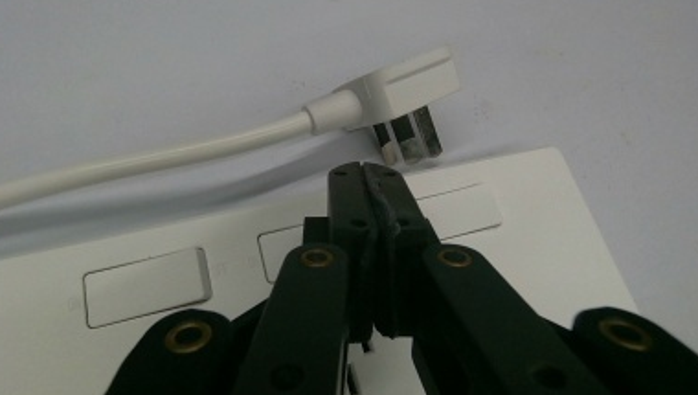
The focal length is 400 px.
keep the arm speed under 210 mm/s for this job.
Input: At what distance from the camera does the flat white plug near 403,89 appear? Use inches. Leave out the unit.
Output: 5
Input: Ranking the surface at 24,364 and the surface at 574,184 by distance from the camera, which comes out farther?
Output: surface at 574,184
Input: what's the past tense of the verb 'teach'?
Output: taught
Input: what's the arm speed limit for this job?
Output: 210 mm/s
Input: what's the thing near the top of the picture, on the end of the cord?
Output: plug
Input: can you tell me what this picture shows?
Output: a black gripper is over a white panel with rectangular buttons, with a white plug and its cord lying behind it on a pale surface.
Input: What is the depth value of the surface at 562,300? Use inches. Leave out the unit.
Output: 5
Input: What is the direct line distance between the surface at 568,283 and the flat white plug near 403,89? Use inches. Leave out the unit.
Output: 3
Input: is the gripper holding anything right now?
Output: no, nothing
